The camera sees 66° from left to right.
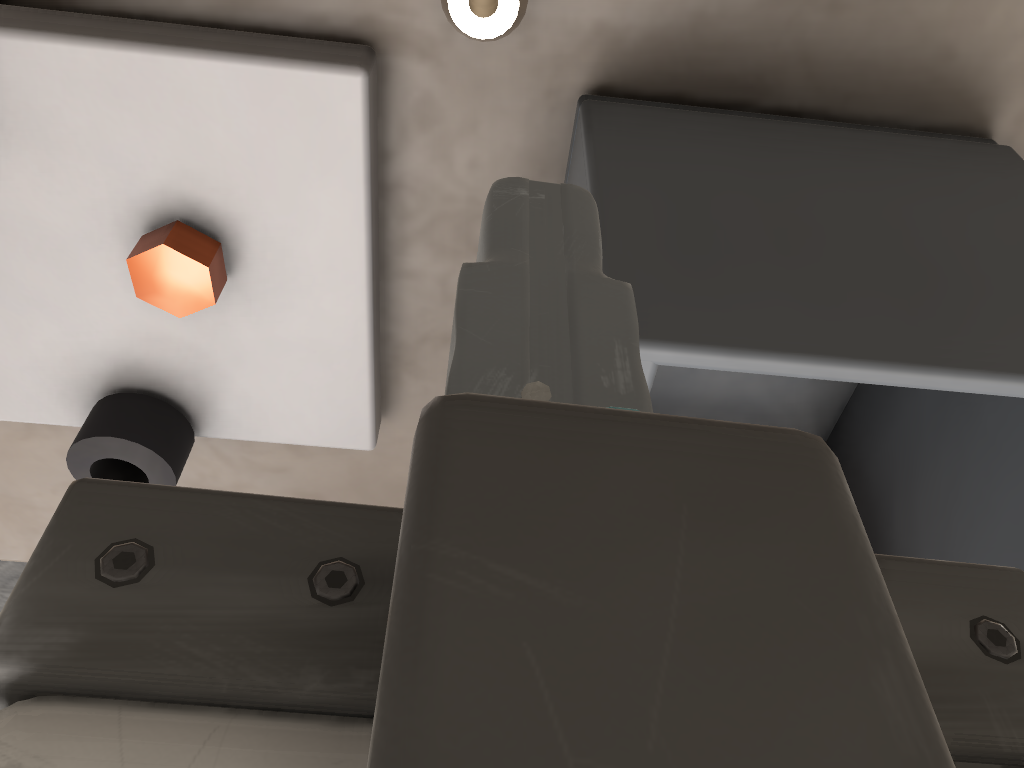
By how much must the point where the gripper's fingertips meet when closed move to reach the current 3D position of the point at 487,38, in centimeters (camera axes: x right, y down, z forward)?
(-1.2, -9.1, 11.5)

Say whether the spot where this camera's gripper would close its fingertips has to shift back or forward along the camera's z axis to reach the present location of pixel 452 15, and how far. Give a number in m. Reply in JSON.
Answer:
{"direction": "forward", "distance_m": 0.110}

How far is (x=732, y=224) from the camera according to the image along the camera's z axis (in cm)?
24.7

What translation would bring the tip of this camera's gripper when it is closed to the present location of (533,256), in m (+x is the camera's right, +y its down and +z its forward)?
(-0.001, 0.007, -0.028)

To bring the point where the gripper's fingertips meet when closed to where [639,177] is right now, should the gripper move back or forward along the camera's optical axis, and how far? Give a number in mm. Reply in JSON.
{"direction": "forward", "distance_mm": 107}

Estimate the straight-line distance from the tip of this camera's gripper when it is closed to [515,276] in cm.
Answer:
3.7

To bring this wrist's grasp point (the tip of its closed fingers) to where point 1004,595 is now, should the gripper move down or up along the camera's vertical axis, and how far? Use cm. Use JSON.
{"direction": "down", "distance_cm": 4.9}

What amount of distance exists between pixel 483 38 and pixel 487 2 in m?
0.017

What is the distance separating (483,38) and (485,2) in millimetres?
17

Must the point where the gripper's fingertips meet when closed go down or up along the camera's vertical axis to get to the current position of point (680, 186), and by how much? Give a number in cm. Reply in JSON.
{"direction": "up", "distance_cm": 3.8}

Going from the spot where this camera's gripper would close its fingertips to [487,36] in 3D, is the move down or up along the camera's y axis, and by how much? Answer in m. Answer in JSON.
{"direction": "up", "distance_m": 0.091}

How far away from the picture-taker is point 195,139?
1.006 feet

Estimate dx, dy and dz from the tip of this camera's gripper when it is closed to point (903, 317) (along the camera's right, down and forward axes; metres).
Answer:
(0.105, 0.009, 0.064)

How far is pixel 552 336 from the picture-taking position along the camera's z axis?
11.3cm

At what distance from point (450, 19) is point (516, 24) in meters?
0.023

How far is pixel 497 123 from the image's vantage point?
32.7 cm

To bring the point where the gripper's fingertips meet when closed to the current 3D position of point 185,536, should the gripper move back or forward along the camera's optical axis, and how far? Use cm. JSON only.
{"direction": "back", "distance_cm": 8.6}

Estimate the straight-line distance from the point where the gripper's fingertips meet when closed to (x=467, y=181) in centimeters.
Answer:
20.1

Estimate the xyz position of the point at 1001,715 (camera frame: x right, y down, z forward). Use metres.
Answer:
(0.042, 0.029, 0.068)

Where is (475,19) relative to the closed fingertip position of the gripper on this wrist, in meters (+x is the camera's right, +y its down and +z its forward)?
(-0.016, -0.095, 0.111)
